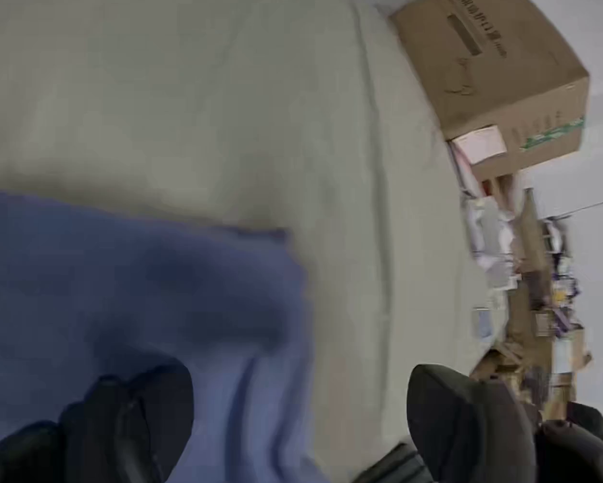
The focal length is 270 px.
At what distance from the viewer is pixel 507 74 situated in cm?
51.5

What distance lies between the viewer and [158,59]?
0.143 meters

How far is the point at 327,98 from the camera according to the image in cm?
26.8

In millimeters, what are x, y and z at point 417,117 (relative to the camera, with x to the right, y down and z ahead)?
(247, -265, 513)

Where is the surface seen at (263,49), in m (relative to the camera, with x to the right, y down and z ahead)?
(-0.036, -0.182, 0.218)

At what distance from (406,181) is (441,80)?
577mm

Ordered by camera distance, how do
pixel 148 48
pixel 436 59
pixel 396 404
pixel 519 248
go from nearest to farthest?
pixel 148 48 < pixel 396 404 < pixel 436 59 < pixel 519 248

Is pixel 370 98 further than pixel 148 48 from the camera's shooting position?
Yes

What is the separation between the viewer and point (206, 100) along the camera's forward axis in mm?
165

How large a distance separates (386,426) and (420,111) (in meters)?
0.613

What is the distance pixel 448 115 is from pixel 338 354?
749 mm

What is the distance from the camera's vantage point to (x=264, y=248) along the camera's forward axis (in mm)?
159

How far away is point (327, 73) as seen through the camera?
0.286 m

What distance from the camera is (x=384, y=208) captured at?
0.959 ft

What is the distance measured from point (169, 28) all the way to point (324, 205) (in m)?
0.193

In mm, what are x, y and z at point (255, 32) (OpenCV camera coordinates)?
(-45, -206, 217)

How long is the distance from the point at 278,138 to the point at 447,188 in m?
0.474

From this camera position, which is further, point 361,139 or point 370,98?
point 370,98

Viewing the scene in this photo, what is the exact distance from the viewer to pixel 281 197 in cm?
19.1

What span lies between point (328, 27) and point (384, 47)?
0.272m

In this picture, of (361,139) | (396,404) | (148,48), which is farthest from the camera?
(361,139)

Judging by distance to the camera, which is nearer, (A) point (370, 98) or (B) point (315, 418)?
(B) point (315, 418)

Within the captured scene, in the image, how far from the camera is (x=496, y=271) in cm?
64.4
